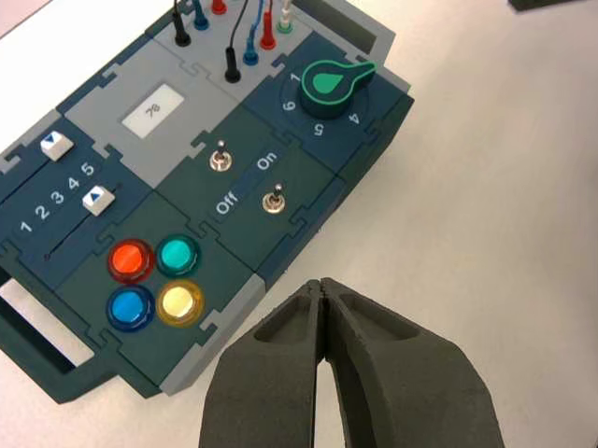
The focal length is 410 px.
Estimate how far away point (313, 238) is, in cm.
38.8
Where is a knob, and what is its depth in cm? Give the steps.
Position in the image: (332, 79)
Edges: (336, 116), (338, 62)
Apparent size = √((338 − 336)² + (116 − 62)²) = 54 px
Actual size ≈ 4.3 cm
Depth = focal length × actual size ÷ apparent size = 410 × 4.3 ÷ 54 = 32.6 cm
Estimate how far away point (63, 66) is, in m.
0.42
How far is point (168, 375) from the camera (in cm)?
26.6
